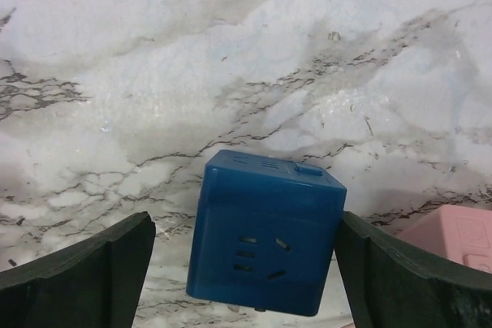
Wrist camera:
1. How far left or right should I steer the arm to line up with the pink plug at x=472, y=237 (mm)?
right by 99
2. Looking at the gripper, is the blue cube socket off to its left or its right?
right
